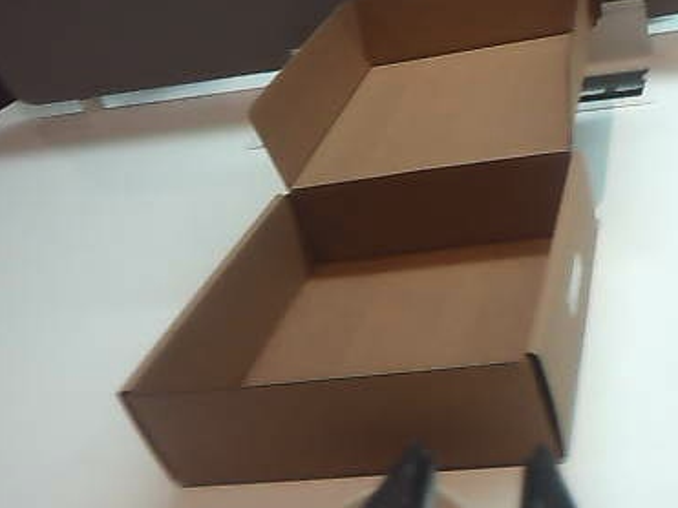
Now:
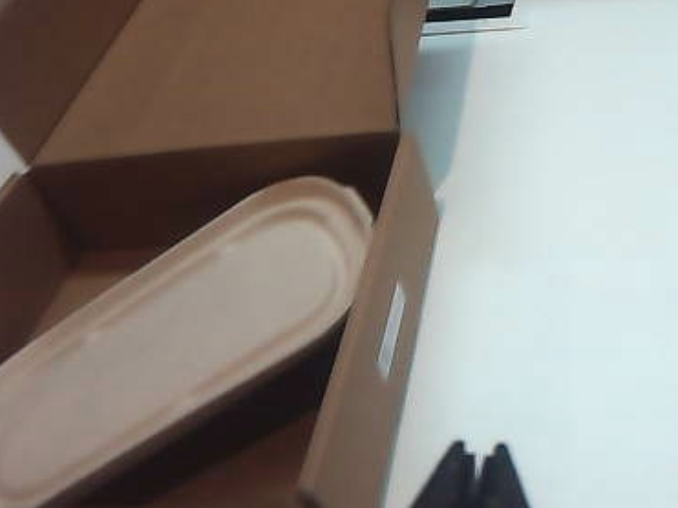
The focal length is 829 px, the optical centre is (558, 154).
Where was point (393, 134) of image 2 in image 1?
[567, 153]
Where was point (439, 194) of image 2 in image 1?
[597, 213]
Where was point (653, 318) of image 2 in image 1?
out of view
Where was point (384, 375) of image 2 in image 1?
[572, 310]
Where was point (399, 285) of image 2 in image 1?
[577, 256]
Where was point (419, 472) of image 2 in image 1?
[599, 389]
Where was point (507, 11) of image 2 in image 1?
[639, 92]
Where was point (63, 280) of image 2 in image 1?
[304, 282]
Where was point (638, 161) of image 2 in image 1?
out of view
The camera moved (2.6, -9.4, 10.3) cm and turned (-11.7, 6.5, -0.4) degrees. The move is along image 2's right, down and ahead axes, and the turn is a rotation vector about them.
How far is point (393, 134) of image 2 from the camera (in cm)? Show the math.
Match in image 1: (567, 153)
Lens distortion: small
Corrected for the turn = (567, 153) rotated by (11.7, -6.5, 0.4) degrees = (472, -20)
Parallax in y = -20 - 134 = -154 px
Pixels from centre = -20 - 154 = -174 px
Depth = (focal length × move down - pixels from centre × move ahead) / parallax = (829 × (-9.4) - (-174) × 10.3) / (-154) = (-7792.6 - (-1792.2)) / (-154) = -6000.4 / (-154) = 39.0 cm
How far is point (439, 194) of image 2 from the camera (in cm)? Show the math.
Match in image 1: (597, 213)
Lens distortion: small
Corrected for the turn = (597, 213) rotated by (11.7, -6.5, 0.4) degrees = (503, 43)
Parallax in y = 43 - 194 = -151 px
Pixels from centre = 43 - 154 = -111 px
Depth = (focal length × move down - pixels from centre × move ahead) / parallax = (829 × (-9.4) - (-111) × 10.3) / (-151) = (-7792.6 - (-1143.3)) / (-151) = -6649.3 / (-151) = 44.0 cm
